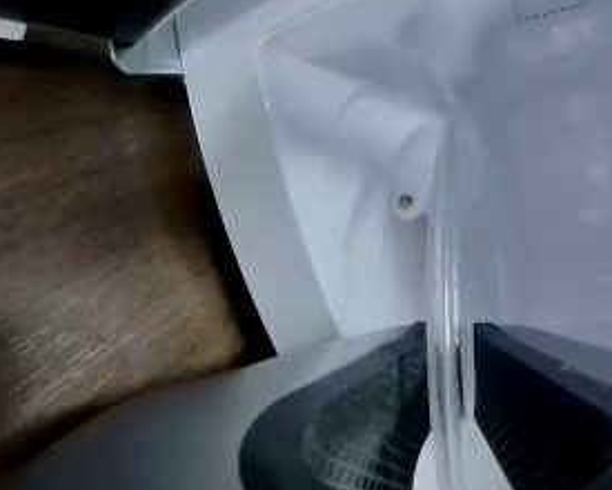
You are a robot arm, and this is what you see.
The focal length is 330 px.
Operator: Where along the depth axis is the point at 185,219, counting from the camera?
(A) 12.3cm
(B) 19.9cm
(C) 7.6cm
Robot: (A) 12.3cm
Operator: Where along the depth axis is the point at 564,65, counting from the camera?
(A) 5.6cm
(B) 19.8cm
(C) 10.5cm
(D) 2.9cm
Robot: (B) 19.8cm
Operator: Where along the depth axis is the point at 154,43, counting from the camera?
(A) 19.2cm
(B) 9.2cm
Robot: (B) 9.2cm
Operator: Where along the depth axis is the point at 590,263, counting from the camera?
(A) 51.7cm
(B) 25.4cm
Robot: (B) 25.4cm
Operator: Where along the depth axis is the point at 290,259, counting from the camera?
(A) 9.7cm
(B) 5.4cm
(C) 32.3cm
(D) 17.7cm
Robot: (A) 9.7cm
Operator: Where along the depth axis is the point at 259,139, counting from the camera?
(A) 8.8cm
(B) 17.4cm
(C) 2.3cm
(D) 4.5cm
Robot: (A) 8.8cm
Operator: What is the distance between the camera and the point at 194,381?
(A) 11.9cm
(B) 26.0cm
Robot: (A) 11.9cm
Operator: The point at 290,259 to the point at 259,139, how far?
(A) 1.8cm
(B) 3.3cm
Robot: (B) 3.3cm
